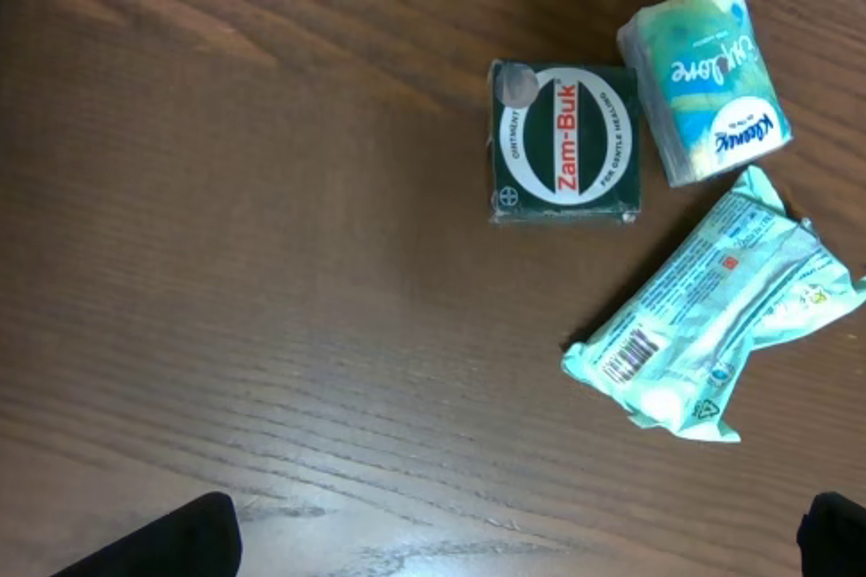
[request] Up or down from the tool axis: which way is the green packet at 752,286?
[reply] down
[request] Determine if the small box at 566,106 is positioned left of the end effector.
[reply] no
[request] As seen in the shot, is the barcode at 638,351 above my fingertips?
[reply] yes
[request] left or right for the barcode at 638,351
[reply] right
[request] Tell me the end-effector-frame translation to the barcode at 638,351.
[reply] right: 0.051 metres, down: 0.046 metres and forward: 0.143 metres
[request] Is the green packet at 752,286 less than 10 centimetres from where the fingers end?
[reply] no
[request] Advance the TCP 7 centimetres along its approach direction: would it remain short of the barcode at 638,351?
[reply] yes
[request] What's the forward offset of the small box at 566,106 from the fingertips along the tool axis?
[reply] approximately 0.182 metres
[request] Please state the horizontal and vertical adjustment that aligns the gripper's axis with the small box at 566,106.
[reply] right: 0.020 metres and up: 0.047 metres
